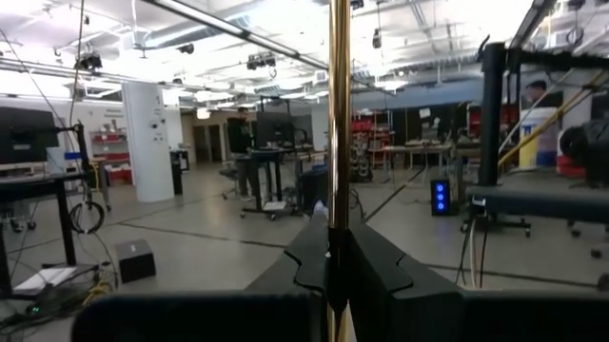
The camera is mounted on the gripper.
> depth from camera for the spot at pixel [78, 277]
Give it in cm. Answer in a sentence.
The spot at pixel [78, 277] appears at a camera distance of 247.4 cm.
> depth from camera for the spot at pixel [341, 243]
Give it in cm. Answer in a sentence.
The spot at pixel [341, 243] appears at a camera distance of 9.3 cm.
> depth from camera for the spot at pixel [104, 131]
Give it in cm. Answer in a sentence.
The spot at pixel [104, 131] appears at a camera distance of 556.6 cm.
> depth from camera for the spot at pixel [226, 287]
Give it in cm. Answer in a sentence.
The spot at pixel [226, 287] appears at a camera distance of 234.9 cm.
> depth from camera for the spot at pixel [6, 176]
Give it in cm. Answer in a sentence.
The spot at pixel [6, 176] appears at a camera distance of 218.7 cm.
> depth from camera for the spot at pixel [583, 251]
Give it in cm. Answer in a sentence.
The spot at pixel [583, 251] appears at a camera distance of 247.5 cm.
